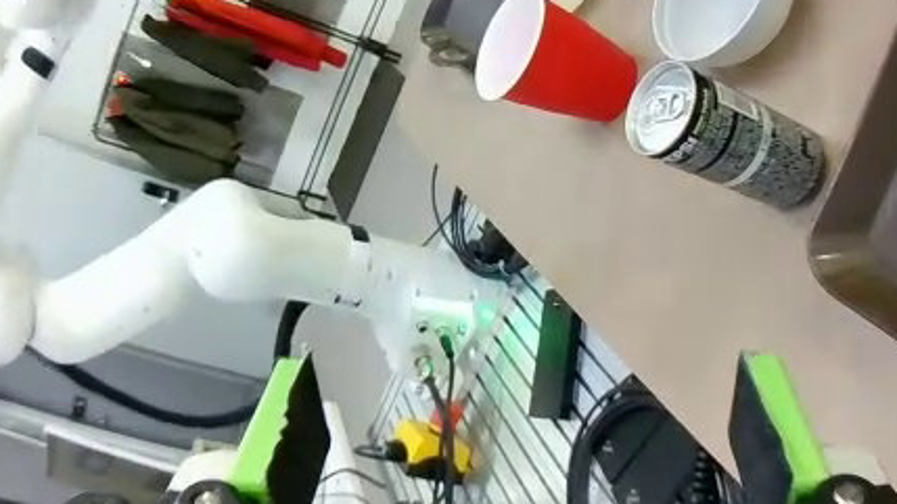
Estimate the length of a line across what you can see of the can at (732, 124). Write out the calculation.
Actual size ≈ 4.9 cm
Edges: (711, 179), (745, 94)
Apparent size = √((745 − 711)² + (179 − 94)²) = 92 px
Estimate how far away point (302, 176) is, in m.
4.52
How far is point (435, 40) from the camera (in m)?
0.98
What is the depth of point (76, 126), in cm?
411.1
